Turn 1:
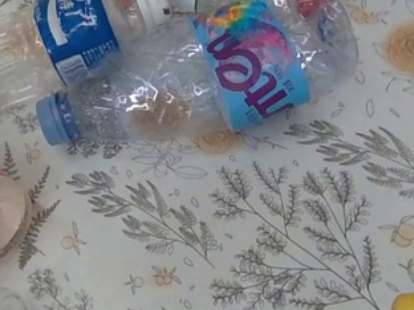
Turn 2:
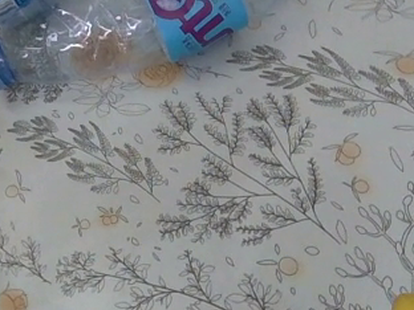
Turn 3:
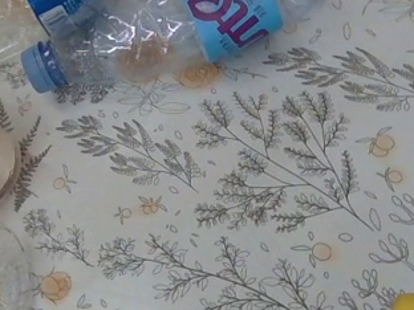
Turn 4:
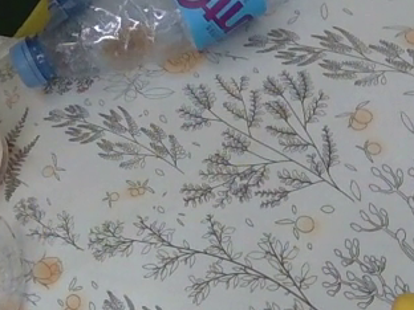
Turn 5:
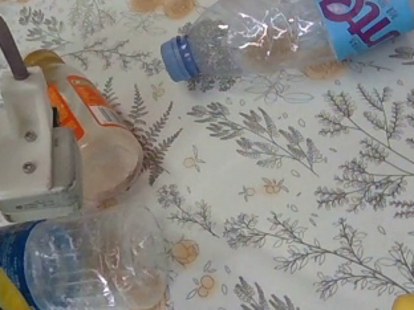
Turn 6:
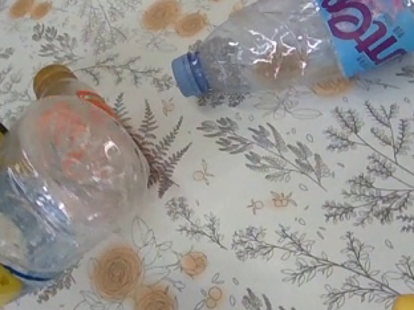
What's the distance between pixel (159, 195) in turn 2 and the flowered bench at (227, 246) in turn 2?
roughly 4.6 cm
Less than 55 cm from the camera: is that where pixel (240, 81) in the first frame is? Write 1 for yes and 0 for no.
1
